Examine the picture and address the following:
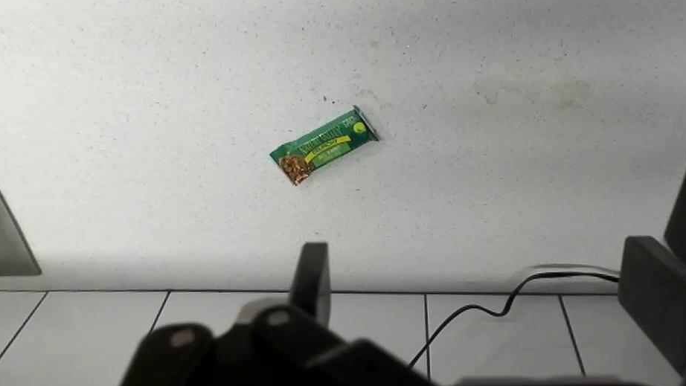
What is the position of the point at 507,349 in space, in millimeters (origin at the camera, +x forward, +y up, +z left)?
(728, -214, -225)

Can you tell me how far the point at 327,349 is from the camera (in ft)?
0.331

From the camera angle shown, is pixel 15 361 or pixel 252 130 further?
pixel 15 361

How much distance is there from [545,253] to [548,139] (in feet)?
0.614

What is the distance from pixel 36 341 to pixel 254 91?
49.5cm

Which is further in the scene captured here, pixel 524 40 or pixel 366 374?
pixel 524 40

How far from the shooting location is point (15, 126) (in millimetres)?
733

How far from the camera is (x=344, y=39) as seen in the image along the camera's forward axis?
0.615 m

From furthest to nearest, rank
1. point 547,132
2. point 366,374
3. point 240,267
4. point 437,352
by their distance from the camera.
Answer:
point 240,267, point 437,352, point 547,132, point 366,374

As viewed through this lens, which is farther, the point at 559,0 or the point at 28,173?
the point at 28,173

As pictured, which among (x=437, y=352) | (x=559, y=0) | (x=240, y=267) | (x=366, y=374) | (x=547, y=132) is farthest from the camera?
(x=240, y=267)

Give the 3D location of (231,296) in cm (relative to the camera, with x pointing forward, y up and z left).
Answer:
(85.6, -16.1, 17.2)

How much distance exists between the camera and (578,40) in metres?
0.584

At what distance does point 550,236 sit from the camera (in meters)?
0.740

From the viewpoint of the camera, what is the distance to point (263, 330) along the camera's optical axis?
11.2cm

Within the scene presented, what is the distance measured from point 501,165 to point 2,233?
73.5 cm

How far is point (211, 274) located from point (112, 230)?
0.513 feet

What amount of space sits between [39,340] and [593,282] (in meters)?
0.808

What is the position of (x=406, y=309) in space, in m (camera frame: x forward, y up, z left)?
(0.805, -0.174, -0.095)

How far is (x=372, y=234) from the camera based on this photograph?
30.35 inches

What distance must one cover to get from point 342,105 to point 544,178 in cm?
27.3

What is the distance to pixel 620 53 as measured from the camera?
1.924ft

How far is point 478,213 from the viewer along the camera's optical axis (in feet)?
2.396
